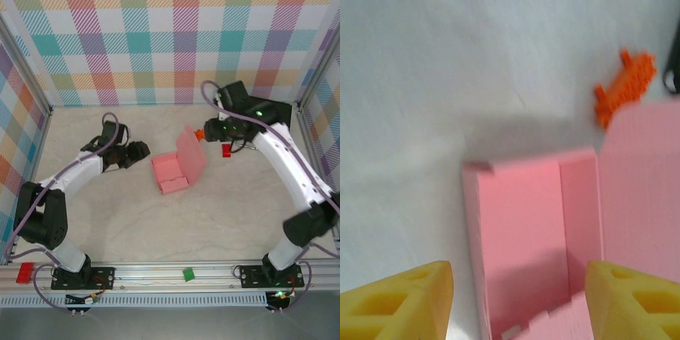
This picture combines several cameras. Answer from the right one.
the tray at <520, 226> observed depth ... 24 centimeters
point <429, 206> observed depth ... 20 centimeters
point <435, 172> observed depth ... 20 centimeters
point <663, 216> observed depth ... 21 centimeters
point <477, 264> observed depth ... 21 centimeters
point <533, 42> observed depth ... 24 centimeters
